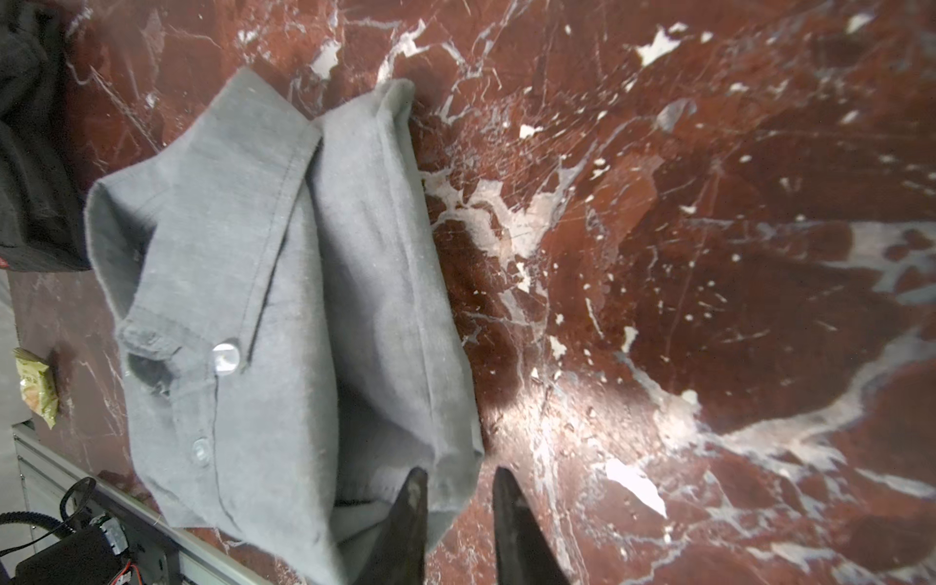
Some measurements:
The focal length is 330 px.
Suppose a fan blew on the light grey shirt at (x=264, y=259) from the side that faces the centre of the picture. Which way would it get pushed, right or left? left
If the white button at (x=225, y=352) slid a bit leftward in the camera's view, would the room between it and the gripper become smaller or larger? larger
